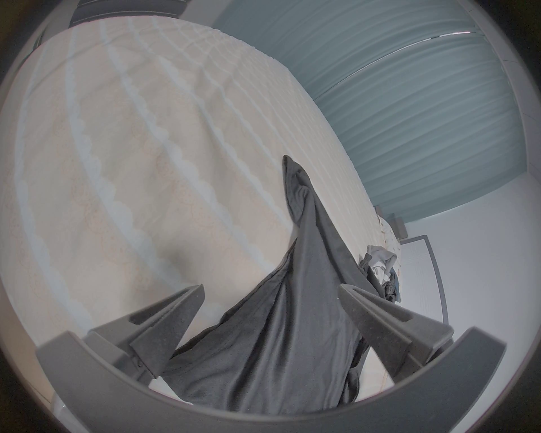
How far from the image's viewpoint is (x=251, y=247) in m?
0.16

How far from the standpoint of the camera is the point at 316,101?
1132 millimetres

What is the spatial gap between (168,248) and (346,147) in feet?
5.30

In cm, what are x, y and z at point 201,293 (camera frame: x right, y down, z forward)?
(-4.7, 5.4, 8.9)

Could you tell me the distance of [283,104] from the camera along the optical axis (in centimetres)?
39.4

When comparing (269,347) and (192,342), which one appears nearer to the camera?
(192,342)

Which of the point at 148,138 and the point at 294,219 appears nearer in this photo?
the point at 148,138

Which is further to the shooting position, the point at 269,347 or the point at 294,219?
the point at 294,219

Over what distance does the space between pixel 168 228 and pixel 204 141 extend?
0.11 m

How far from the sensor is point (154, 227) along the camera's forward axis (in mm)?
100

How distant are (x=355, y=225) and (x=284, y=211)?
16.55 inches

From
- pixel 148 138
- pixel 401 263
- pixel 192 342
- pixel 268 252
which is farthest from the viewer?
pixel 401 263

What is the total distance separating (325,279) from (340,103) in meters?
1.52

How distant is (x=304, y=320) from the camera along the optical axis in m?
0.18

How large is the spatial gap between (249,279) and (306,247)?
0.284 ft

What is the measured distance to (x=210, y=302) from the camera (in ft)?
0.37

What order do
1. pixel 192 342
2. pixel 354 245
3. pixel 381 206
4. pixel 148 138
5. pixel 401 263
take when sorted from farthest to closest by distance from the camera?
pixel 381 206 → pixel 401 263 → pixel 354 245 → pixel 148 138 → pixel 192 342

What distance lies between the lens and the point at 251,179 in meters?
0.20

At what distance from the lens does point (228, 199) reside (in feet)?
0.53

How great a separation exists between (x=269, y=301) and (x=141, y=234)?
0.14m

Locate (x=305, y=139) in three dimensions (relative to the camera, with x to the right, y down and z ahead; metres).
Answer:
(0.107, -0.233, 0.406)

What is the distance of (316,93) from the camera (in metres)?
1.08

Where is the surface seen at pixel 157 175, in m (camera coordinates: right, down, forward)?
(-0.102, -0.037, 0.110)
